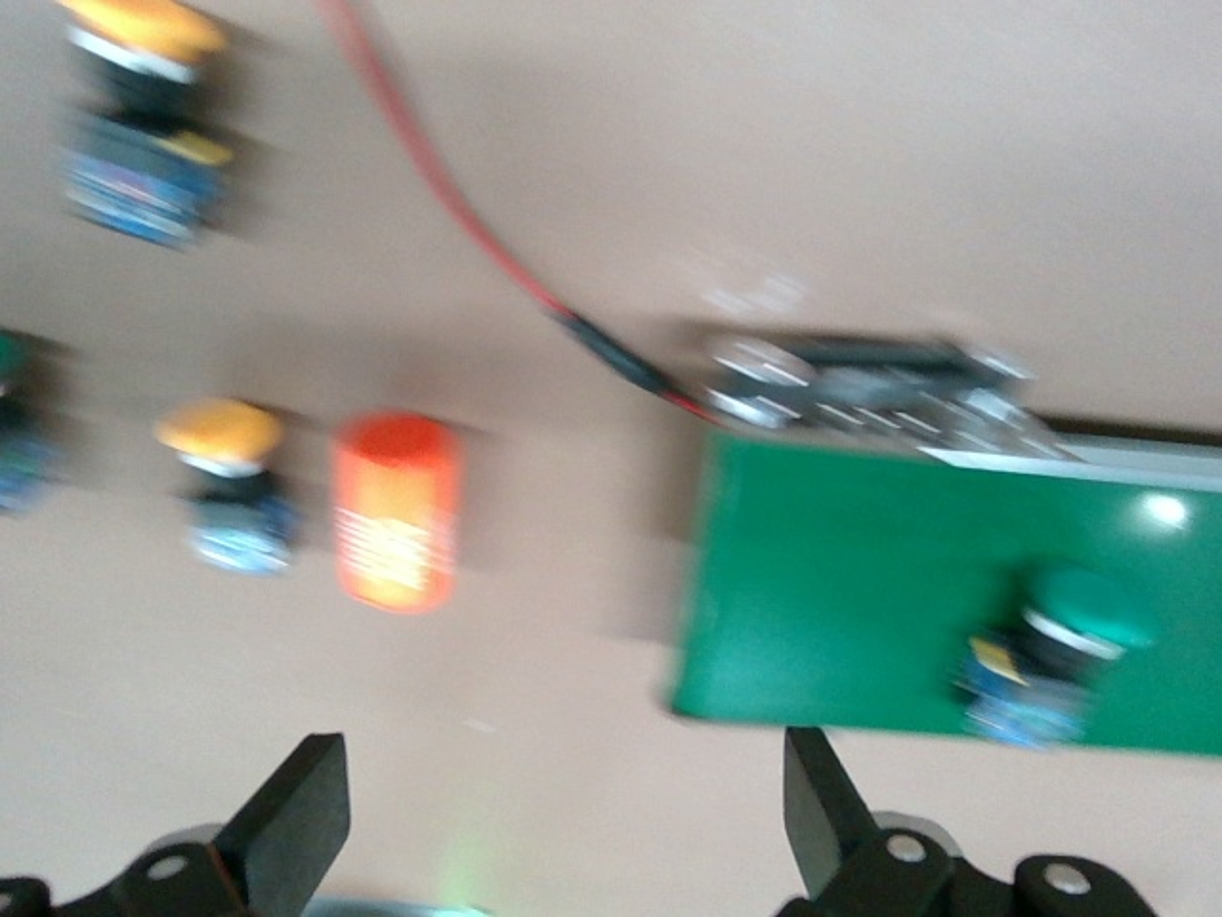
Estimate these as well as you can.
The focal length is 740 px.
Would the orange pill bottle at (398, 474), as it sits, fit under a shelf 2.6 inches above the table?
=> Yes.
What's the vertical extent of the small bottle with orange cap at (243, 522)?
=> Roughly 1.3 inches.
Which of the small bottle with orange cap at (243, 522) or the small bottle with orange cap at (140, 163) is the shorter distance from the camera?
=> The small bottle with orange cap at (140, 163).
